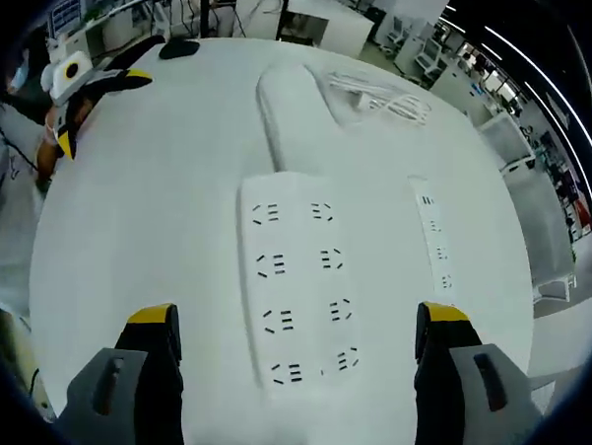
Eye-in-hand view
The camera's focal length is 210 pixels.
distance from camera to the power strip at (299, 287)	15.8 centimetres.
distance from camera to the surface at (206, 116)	24.7 centimetres.
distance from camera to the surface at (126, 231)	16.9 centimetres.
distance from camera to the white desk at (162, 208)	18.8 centimetres.
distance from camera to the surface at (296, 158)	24.6 centimetres.
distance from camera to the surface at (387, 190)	26.1 centimetres.
